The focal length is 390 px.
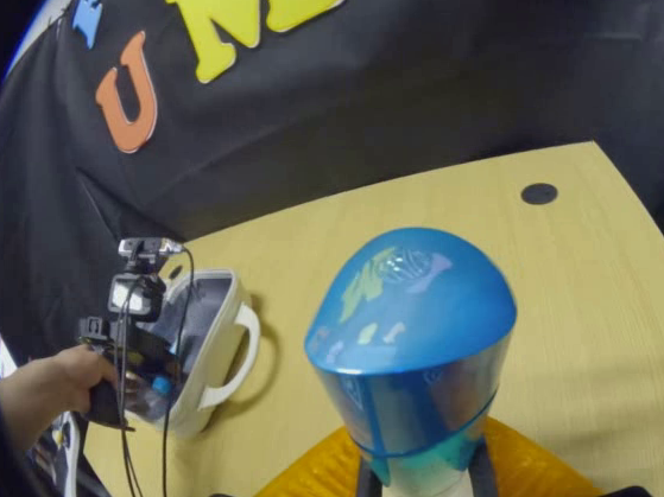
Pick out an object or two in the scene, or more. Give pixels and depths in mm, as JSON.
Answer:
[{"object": "blue translucent bottle", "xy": [410, 346], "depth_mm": 66}, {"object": "small suitcase", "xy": [209, 346], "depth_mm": 450}]

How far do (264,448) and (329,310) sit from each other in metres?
0.38

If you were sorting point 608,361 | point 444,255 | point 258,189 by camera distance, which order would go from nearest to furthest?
point 444,255 → point 608,361 → point 258,189

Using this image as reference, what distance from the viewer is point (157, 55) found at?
651 mm

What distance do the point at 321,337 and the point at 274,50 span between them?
2.096 feet

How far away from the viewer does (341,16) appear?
48.1 centimetres

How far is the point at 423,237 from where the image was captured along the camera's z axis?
84 millimetres

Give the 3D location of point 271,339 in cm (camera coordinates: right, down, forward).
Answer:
(-8.8, 14.1, 50.6)

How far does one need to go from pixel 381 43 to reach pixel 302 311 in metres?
0.47

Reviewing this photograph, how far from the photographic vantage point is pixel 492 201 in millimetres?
503

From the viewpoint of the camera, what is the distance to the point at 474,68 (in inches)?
19.11

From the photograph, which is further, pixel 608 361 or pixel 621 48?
pixel 621 48

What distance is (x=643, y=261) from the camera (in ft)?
0.99

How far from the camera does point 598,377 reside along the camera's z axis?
24.2cm

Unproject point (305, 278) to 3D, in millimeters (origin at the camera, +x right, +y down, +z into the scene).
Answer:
(-41, 51, 577)

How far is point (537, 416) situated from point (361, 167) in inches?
22.12

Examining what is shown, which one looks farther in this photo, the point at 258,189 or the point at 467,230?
the point at 258,189

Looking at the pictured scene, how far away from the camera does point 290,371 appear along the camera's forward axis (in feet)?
1.45
